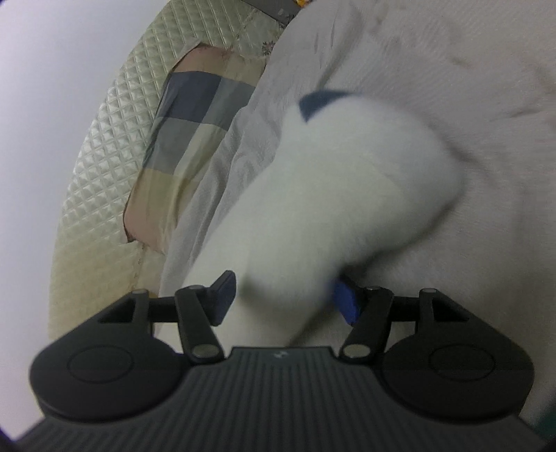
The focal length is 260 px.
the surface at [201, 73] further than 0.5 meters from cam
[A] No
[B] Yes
[B] Yes

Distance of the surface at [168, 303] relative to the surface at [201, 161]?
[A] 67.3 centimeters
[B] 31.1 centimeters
[A] 67.3 centimeters

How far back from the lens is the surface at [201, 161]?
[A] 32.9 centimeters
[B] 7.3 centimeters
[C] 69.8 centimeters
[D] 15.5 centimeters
[C] 69.8 centimeters

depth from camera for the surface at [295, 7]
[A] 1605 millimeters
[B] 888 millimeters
[B] 888 millimeters

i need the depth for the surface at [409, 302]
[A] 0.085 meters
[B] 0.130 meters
[A] 0.085 meters

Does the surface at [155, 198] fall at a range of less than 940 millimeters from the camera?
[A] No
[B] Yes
[B] Yes

